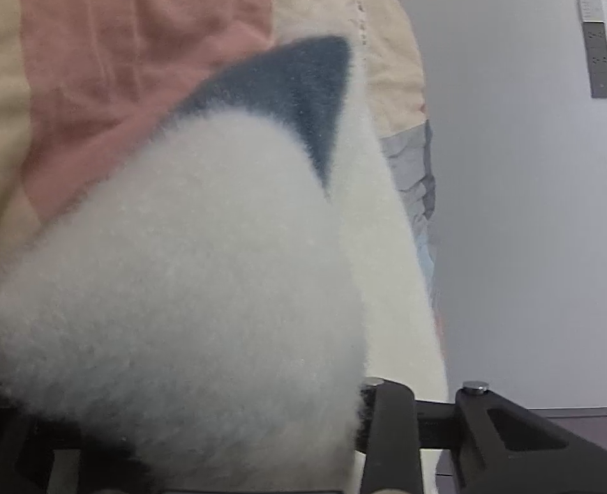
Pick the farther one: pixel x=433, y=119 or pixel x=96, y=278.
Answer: pixel x=433, y=119
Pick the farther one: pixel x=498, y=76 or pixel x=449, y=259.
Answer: pixel x=449, y=259
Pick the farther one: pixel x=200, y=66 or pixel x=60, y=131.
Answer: pixel x=200, y=66
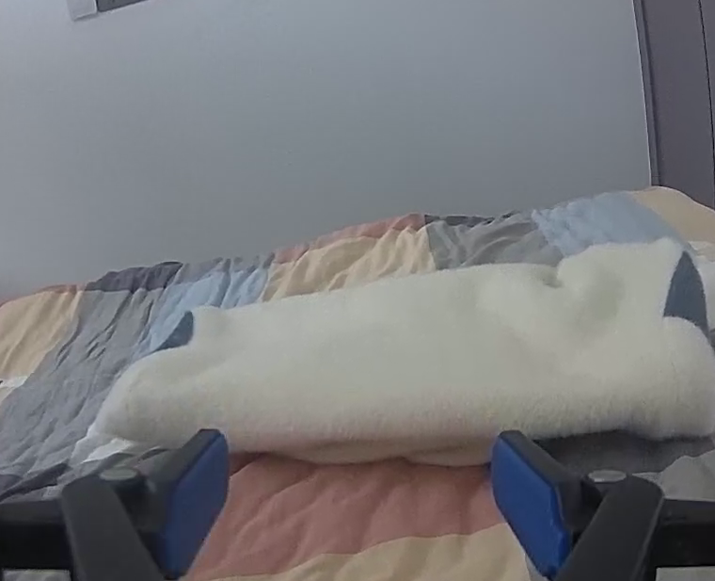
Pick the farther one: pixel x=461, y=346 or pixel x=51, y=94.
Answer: pixel x=51, y=94
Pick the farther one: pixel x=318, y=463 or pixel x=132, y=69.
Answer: pixel x=132, y=69
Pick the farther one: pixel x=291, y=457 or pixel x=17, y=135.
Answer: pixel x=17, y=135
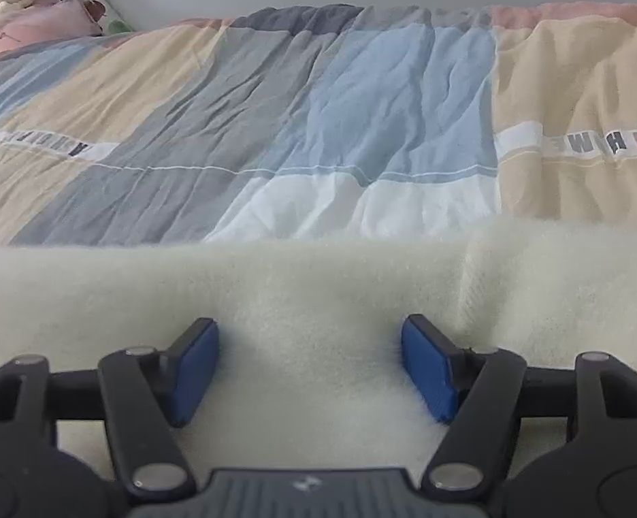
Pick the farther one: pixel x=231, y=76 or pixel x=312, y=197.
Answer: pixel x=231, y=76
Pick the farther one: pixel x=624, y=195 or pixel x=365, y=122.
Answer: pixel x=365, y=122
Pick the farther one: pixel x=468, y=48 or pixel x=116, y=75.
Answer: pixel x=116, y=75
